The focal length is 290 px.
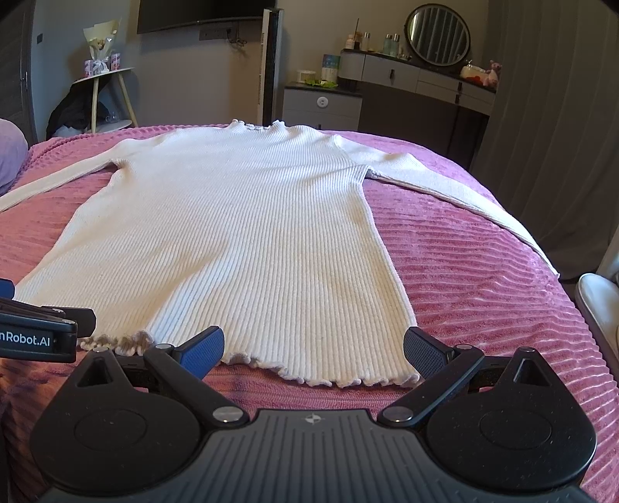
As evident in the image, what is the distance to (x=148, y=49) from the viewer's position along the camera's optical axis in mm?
1359

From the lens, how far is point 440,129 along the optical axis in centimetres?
165.5

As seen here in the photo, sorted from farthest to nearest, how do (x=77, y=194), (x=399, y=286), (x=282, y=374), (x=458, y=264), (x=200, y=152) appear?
(x=200, y=152)
(x=77, y=194)
(x=458, y=264)
(x=399, y=286)
(x=282, y=374)

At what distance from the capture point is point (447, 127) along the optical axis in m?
1.644

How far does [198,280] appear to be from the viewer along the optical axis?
9.45 inches

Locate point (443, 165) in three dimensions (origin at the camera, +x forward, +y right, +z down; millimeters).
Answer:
(564, 285, -216)

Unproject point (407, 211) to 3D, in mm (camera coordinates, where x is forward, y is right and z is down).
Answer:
(376, 129, -71)

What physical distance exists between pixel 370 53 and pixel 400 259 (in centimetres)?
135.2

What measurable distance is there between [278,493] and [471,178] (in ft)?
2.212

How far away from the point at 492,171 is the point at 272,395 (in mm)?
1604

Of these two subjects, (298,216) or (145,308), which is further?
(298,216)

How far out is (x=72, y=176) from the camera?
0.385m

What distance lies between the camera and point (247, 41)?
55.77 inches

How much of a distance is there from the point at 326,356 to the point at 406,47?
1842 millimetres

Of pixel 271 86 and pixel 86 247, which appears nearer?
pixel 86 247

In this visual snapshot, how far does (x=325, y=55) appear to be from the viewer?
1393 mm

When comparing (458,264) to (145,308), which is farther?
(458,264)

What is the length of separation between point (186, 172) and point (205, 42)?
173.0 centimetres

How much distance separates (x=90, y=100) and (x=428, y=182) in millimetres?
2212

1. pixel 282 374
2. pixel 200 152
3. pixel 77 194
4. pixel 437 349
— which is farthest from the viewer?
pixel 200 152

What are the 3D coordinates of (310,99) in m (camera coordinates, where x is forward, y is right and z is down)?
(1.290, -0.015, -0.824)

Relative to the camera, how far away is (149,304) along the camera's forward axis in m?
0.220

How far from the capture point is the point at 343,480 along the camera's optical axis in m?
0.039
